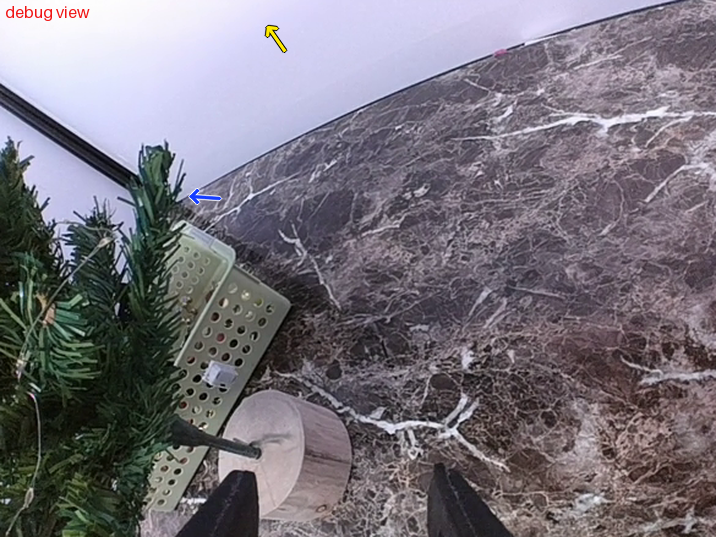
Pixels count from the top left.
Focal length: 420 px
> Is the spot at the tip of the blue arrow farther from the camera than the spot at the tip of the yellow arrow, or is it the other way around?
spot at the tip of the blue arrow
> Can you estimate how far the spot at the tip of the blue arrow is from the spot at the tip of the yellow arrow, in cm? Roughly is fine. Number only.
42
